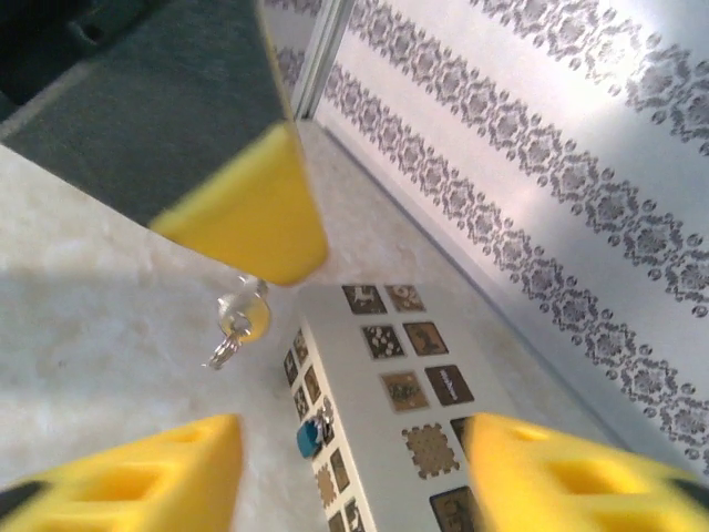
### Which way must you shift to be aligned with the box at <384, 359>: left or right?
right

### Along the line the hand is pointing, how far ahead of the fingertips does the box at <384, 359> lie?
9.6 inches

